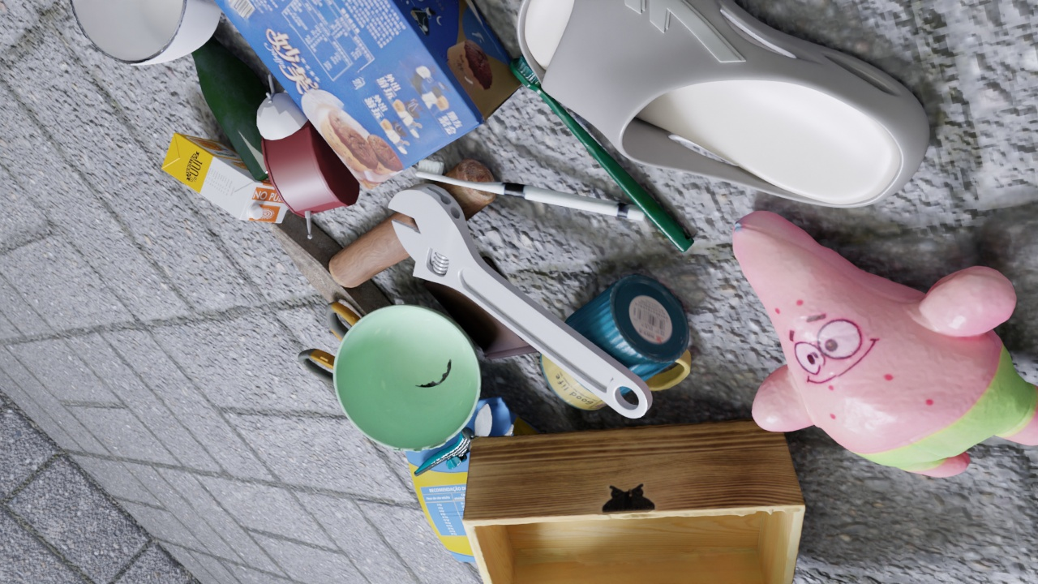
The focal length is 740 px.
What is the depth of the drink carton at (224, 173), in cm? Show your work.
Opposite edges: (170, 142), (284, 218)
Actual span ≈ 13.8 cm
Span in pixels = √((284 − 170)² + (218 − 142)²) = 137 px
Depth = focal length × actual span / span in pixels = 740 × 13.8 / 137 = 74.5 cm
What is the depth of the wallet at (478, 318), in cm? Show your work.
Opposite edges: (424, 282), (519, 355)
Actual span ≈ 11.9 cm
Span in pixels = √((519 − 424)² + (355 − 282)²) = 120 px
Depth = focal length × actual span / span in pixels = 740 × 11.9 / 120 = 73.4 cm
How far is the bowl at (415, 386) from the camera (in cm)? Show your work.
Opposite edges: (332, 377), (481, 377)
Actual span ≈ 15.4 cm
Span in pixels = 481 − 332 = 149 px
Depth = focal length × actual span / span in pixels = 740 × 15.4 / 149 = 76.5 cm
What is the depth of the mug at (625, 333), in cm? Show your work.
Opposite edges: (553, 391), (678, 299)
Actual span ≈ 13.1 cm
Span in pixels = √((678 − 553)² + (391 − 299)²) = 155 px
Depth = focal length × actual span / span in pixels = 740 × 13.1 / 155 = 62.5 cm
